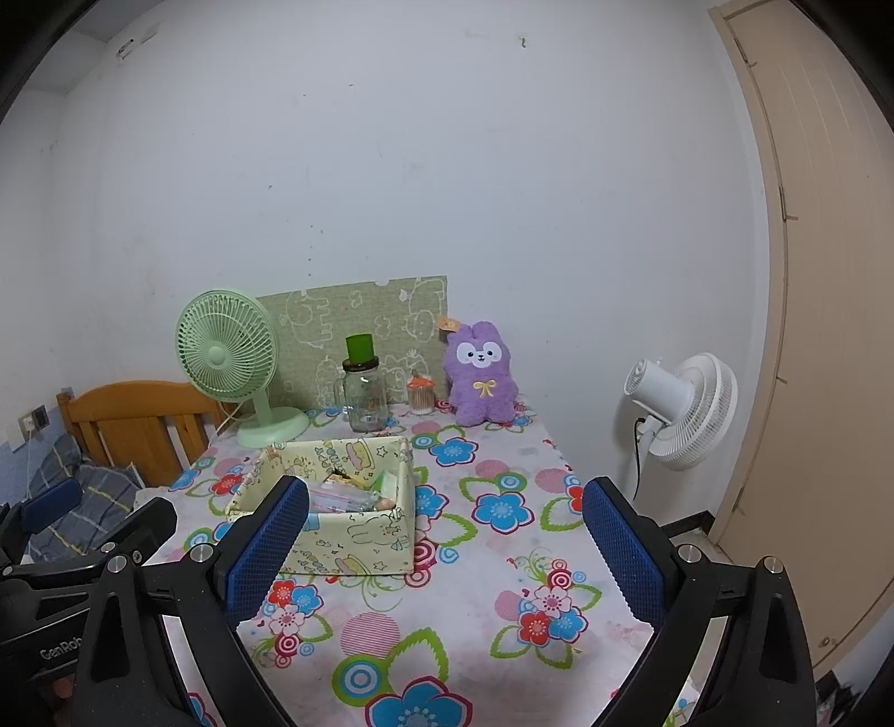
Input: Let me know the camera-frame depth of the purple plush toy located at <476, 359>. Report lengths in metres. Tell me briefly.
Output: Around 0.680 metres.
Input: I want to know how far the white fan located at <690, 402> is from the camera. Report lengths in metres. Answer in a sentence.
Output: I'd say 0.624 metres.
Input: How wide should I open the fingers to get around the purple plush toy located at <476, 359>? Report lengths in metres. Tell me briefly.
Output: Around 0.122 metres, I'd say.
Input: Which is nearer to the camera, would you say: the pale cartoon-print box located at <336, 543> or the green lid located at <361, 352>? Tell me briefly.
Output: The pale cartoon-print box, it seems.
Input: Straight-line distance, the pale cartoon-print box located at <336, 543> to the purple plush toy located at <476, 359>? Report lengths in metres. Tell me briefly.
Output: ~0.460 metres
